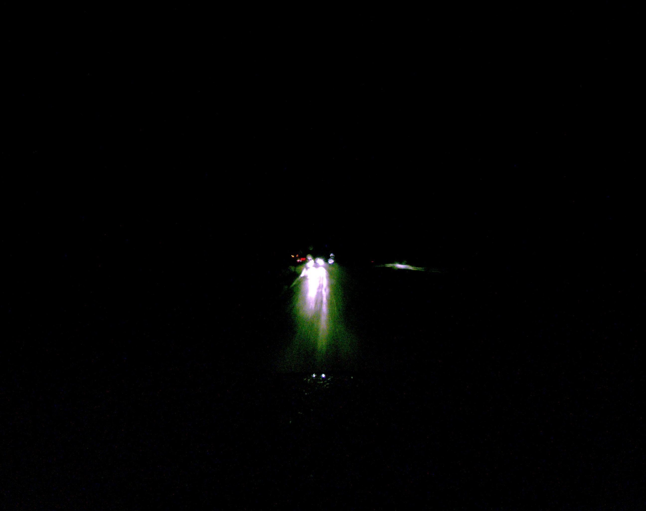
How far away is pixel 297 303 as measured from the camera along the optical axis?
8234 mm

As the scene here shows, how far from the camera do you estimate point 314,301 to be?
853 centimetres

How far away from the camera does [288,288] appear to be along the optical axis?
36.6 ft

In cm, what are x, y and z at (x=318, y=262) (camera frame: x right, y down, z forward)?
(-99, 73, 3683)

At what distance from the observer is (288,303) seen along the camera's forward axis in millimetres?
8273

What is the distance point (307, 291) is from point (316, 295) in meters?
1.23

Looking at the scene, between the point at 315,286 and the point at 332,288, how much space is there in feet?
5.82

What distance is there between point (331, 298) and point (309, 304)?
4.45 feet

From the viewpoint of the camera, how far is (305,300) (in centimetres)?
876

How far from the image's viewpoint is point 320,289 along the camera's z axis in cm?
1149

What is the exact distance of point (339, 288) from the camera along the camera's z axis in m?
11.6

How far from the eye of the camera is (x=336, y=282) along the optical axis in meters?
13.8

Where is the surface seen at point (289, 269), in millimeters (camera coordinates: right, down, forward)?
(-3491, 1097, 22808)

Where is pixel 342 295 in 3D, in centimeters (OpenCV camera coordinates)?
(76, 158, 960)

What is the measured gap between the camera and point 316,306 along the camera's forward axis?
7.69m
